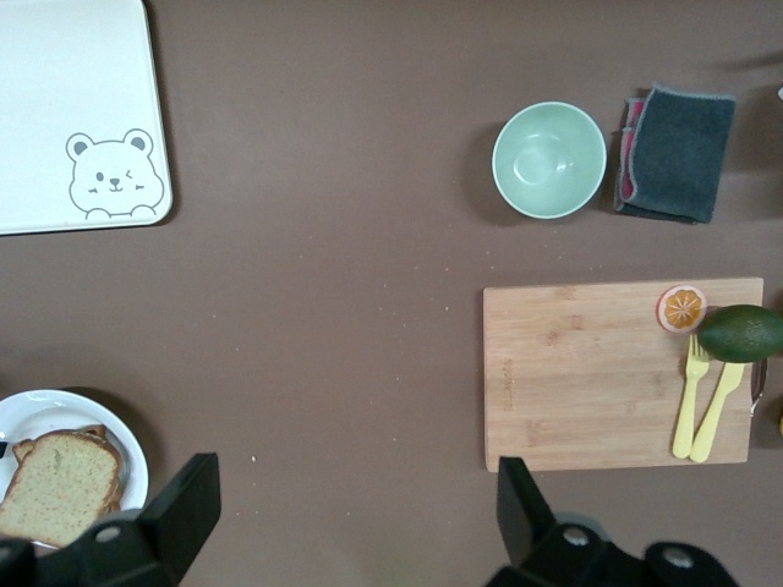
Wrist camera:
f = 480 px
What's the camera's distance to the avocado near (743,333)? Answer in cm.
50.7 centimetres
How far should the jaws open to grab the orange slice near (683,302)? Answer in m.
0.058 metres
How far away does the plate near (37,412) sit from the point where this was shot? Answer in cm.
60.4 centimetres
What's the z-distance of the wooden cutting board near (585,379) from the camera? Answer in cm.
57.8 centimetres
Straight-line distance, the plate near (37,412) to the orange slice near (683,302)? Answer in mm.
816 millimetres
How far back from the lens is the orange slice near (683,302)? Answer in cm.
55.5 centimetres
